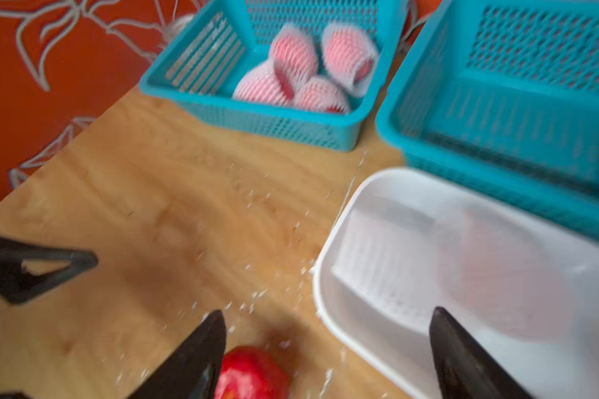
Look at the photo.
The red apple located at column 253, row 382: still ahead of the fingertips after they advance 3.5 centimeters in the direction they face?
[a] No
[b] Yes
[b]
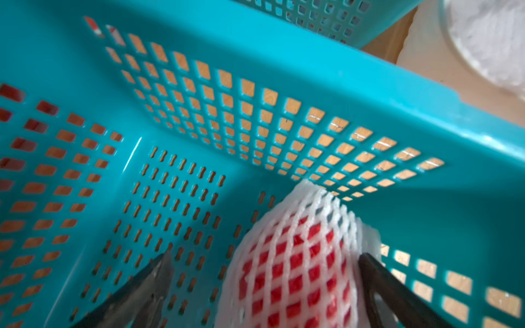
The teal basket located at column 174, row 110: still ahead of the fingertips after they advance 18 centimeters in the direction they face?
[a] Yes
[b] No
[b]
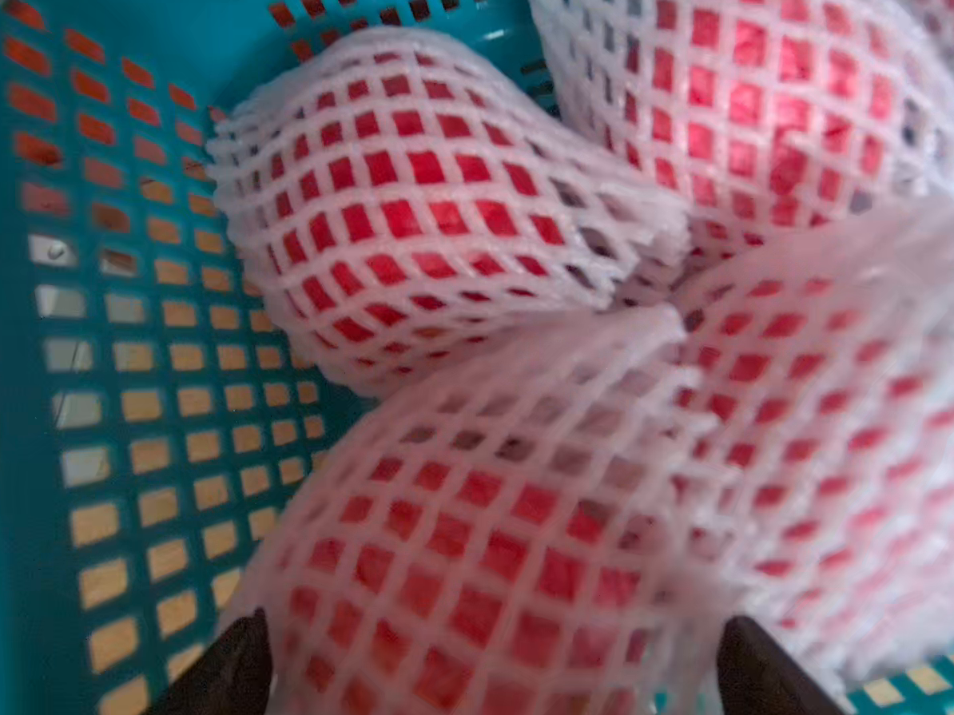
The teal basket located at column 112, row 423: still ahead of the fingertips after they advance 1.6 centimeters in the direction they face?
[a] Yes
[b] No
[a]
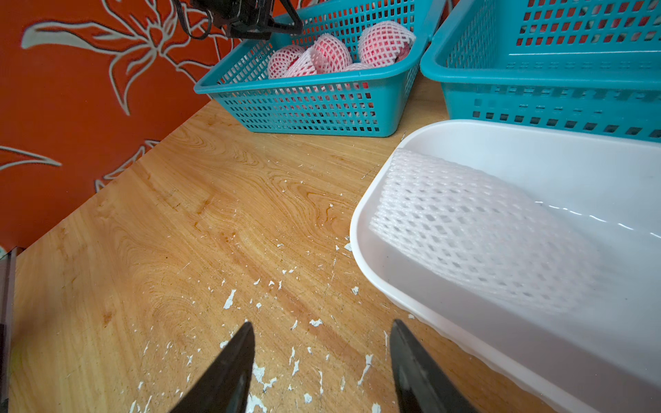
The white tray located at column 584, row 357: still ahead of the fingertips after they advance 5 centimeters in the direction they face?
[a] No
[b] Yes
[a]
